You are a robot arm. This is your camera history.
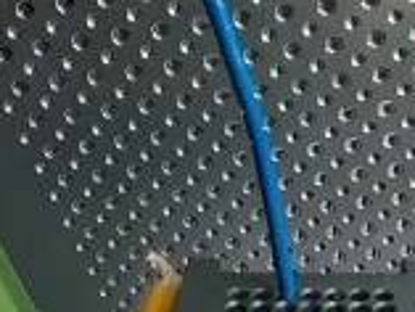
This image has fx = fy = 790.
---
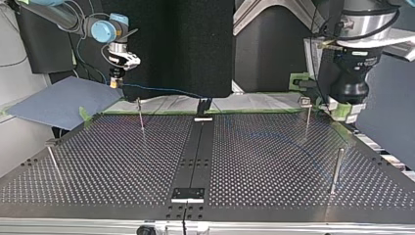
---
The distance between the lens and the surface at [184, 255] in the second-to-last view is 48 centimeters.
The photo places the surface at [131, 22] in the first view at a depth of 39 centimeters.
